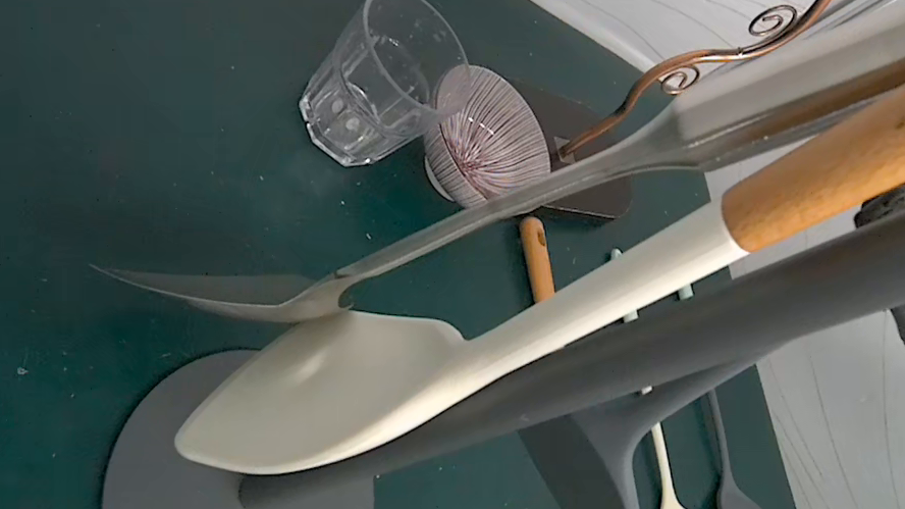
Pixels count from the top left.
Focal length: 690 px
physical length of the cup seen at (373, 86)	112 millimetres
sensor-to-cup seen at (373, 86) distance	404 millimetres
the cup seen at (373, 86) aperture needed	73 millimetres
